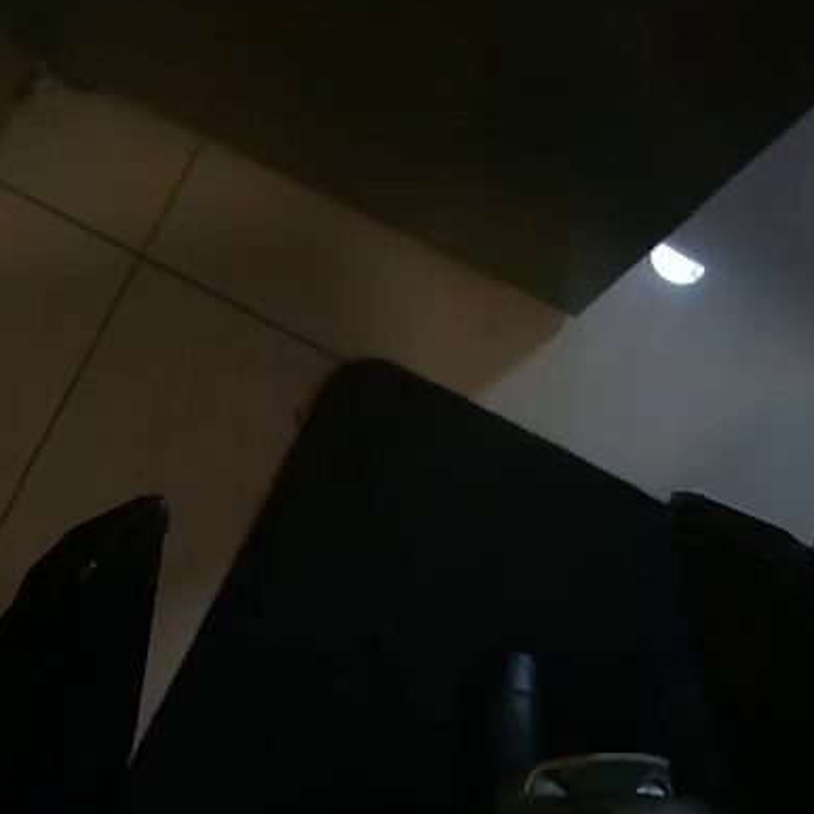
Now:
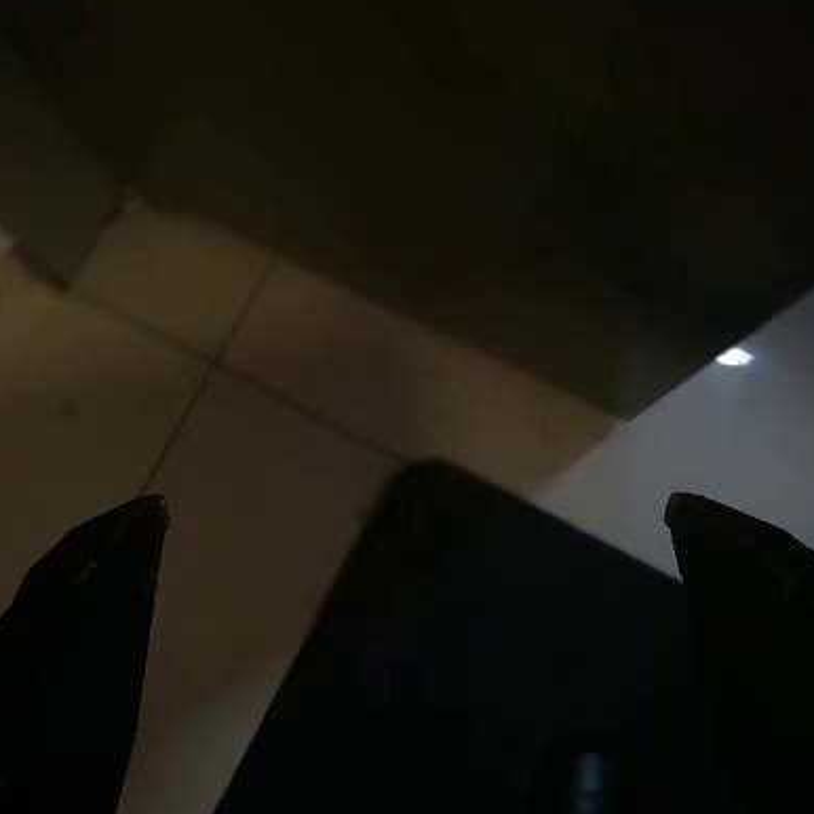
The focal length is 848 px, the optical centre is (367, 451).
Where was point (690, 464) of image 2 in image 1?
[642, 365]
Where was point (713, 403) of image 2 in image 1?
[661, 308]
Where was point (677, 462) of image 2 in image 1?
[628, 363]
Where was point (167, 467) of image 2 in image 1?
[92, 367]
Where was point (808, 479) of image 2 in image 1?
[757, 378]
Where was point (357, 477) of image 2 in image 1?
[293, 377]
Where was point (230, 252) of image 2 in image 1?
[155, 134]
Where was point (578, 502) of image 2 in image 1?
[523, 402]
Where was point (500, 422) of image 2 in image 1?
[444, 319]
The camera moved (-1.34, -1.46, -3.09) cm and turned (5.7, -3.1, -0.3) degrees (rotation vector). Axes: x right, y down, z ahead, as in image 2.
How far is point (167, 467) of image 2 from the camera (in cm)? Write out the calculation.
In image 1: (92, 367)
Lens distortion: small
With the camera's turn undone = (92, 367) rotated by (-5.7, 3.1, 0.3) degrees = (143, 451)
Shift in x = 143 − 167 = -24 px
Pixels from centre = 143 − 367 = -224 px
Depth = (focal length × move right − pixels from centre × move ahead) / shift = (848 × (-1.34) − (-224) × (-3.09)) / (-24) = (-1136.32 − 692.16) / (-24) = -1828.48 / (-24) = 76.2 cm
